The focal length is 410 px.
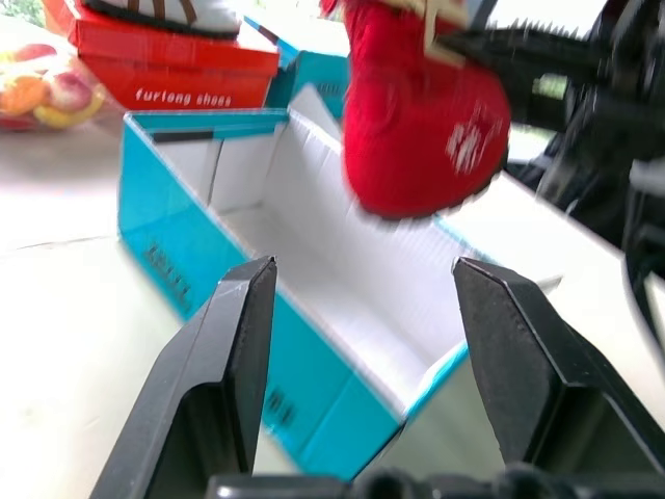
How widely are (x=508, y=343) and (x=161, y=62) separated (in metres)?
0.424

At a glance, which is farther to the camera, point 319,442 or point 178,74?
point 178,74

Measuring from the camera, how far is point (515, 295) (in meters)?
0.076

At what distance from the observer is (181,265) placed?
24.7 cm

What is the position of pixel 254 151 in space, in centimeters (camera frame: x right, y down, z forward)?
(-6.6, -8.5, 35.0)

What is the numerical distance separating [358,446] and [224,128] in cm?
24.5

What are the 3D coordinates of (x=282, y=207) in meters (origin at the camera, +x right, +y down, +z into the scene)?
(-0.045, -0.040, 0.375)

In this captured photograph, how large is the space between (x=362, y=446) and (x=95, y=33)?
1.277ft

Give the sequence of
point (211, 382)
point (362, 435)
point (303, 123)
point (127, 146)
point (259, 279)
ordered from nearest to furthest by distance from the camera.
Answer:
point (211, 382) → point (259, 279) → point (362, 435) → point (127, 146) → point (303, 123)

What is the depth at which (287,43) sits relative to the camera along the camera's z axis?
1.557 feet

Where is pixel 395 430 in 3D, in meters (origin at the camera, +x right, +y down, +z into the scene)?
(0.025, 0.072, 0.163)

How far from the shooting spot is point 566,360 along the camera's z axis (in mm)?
63

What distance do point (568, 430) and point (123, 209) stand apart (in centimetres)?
28.8

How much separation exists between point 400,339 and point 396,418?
15.8 centimetres

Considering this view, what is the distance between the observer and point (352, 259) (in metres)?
0.337

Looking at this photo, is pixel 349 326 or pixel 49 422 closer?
pixel 49 422

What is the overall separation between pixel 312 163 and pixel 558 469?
0.302 m

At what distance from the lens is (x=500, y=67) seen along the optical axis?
172 mm

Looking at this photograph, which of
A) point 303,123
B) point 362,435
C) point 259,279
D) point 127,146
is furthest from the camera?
point 303,123

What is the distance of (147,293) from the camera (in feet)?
0.882

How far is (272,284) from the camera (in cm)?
9.9

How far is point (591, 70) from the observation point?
165 millimetres

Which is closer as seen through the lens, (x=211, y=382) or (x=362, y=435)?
(x=211, y=382)
